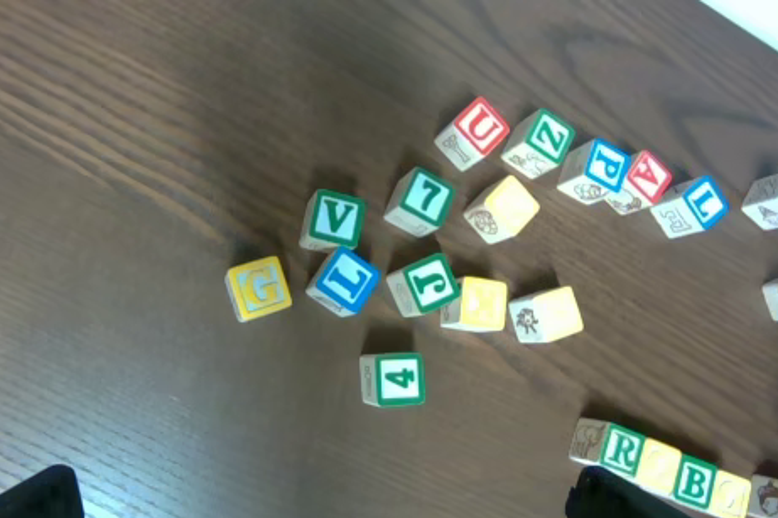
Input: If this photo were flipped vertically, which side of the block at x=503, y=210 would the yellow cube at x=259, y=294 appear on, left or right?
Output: Left.
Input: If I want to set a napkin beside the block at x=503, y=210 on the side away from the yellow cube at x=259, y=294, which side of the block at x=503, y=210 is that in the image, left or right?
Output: Right.
